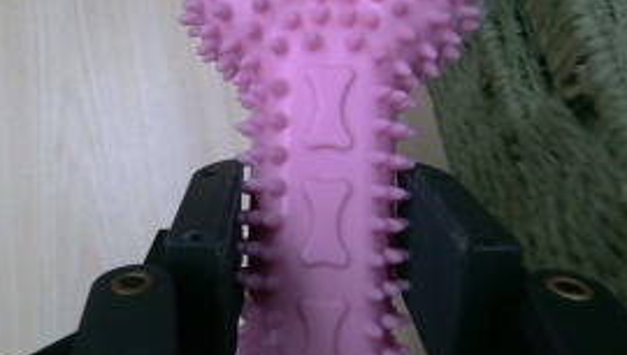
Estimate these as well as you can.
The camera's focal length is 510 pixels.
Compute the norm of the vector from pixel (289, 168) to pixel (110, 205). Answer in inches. about 7.0 in
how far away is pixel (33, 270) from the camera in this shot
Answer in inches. about 9.0 in
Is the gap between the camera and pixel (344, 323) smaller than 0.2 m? yep
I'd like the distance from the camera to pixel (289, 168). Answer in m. about 0.081 m
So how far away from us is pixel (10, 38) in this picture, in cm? about 25.0 cm
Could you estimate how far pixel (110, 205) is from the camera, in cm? about 23.2 cm
